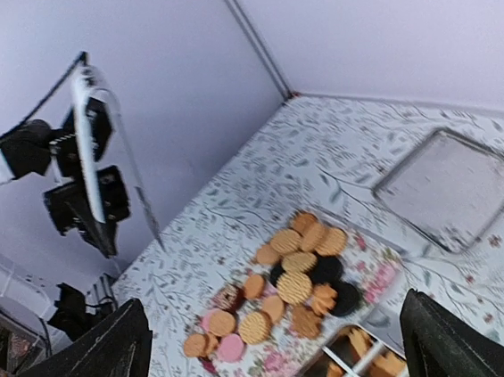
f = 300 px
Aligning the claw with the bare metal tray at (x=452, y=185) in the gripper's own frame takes 10.4 inches to the right and 4.4 inches down.
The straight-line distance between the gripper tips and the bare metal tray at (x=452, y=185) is 15.7 inches.
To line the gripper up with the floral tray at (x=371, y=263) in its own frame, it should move 5.2 inches to the right and 7.7 inches down.
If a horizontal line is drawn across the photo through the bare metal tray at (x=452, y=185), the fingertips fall below it.
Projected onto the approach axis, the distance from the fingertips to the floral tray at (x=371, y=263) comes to 8.7 inches.
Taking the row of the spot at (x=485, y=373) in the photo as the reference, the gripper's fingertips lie above it.
